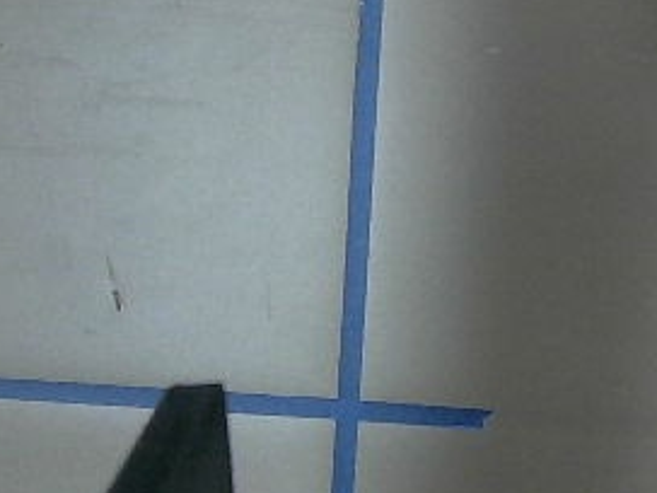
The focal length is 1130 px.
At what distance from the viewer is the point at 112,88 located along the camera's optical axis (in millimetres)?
482

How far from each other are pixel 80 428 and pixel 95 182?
11.5cm

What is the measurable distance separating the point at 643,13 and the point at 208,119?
18.6 centimetres

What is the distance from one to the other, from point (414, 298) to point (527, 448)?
0.087 m

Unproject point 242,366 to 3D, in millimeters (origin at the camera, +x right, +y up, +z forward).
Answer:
(-37, -52, 514)

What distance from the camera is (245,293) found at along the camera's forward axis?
504 mm

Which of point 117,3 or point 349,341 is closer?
point 117,3

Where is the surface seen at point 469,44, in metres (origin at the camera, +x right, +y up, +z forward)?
(0.057, 0.083, 0.457)

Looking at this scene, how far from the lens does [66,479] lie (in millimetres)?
542

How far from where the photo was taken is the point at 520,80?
45.9 cm

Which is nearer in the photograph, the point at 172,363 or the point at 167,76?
the point at 167,76

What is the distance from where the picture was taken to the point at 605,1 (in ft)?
1.455

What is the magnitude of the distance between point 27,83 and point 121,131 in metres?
0.043

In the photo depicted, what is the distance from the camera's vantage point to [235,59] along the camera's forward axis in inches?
18.56

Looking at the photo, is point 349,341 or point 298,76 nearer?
point 298,76

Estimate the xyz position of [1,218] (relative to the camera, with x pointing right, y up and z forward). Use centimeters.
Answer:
(-13.8, 1.3, 50.6)

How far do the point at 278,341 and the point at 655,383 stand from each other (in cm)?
16.7

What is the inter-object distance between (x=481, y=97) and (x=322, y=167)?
0.074 meters

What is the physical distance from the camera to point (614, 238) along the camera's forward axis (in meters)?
0.474

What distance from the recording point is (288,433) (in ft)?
1.712

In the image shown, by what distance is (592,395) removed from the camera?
0.498m
